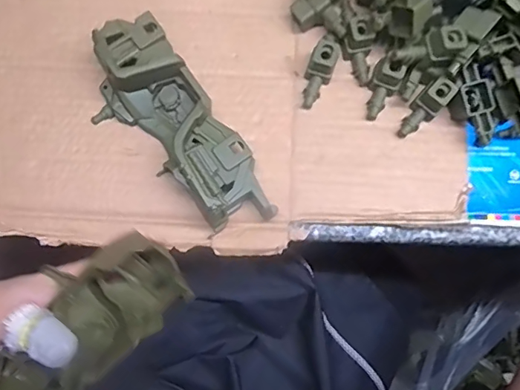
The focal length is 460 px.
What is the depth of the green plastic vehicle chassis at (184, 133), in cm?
33.9
